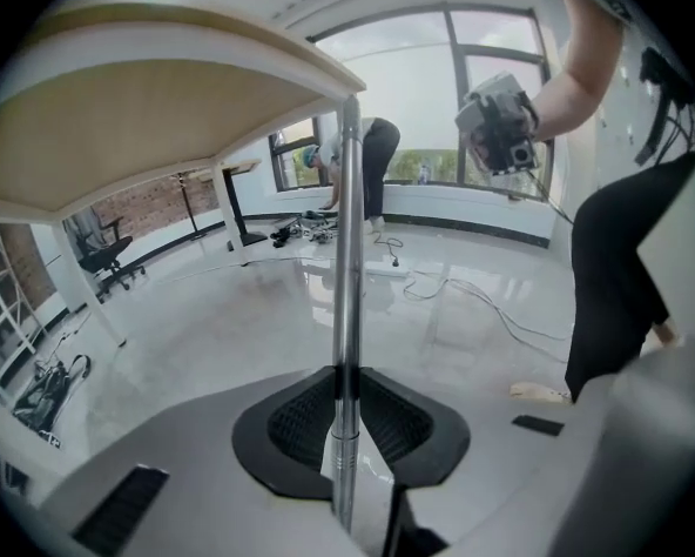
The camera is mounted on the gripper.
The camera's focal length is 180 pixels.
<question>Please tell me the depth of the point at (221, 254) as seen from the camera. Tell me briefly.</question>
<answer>Roughly 1363 millimetres from the viewpoint.</answer>
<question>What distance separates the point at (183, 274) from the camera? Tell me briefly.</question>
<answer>1074 millimetres or so.</answer>
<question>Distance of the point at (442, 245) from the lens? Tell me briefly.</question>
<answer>1139 millimetres, roughly.</answer>
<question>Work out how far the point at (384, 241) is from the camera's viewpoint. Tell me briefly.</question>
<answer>Estimated at 1239 millimetres.</answer>
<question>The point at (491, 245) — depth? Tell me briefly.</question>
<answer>About 1117 millimetres.</answer>
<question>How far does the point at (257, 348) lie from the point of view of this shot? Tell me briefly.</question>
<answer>About 504 millimetres.</answer>
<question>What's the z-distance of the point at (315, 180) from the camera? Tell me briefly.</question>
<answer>2214 millimetres.</answer>
